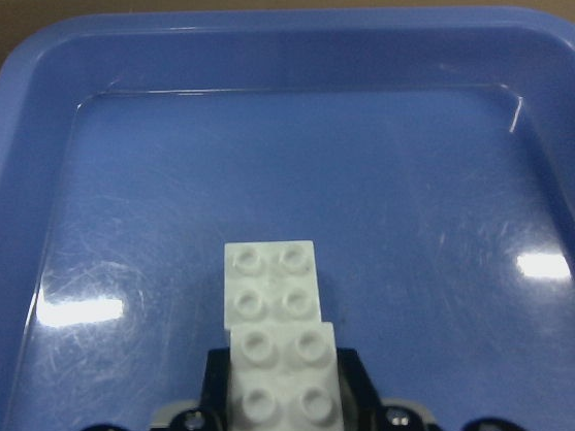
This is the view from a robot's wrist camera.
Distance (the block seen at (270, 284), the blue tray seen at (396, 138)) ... 10 cm
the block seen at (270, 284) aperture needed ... 3 cm
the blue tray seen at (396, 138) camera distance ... 22 cm
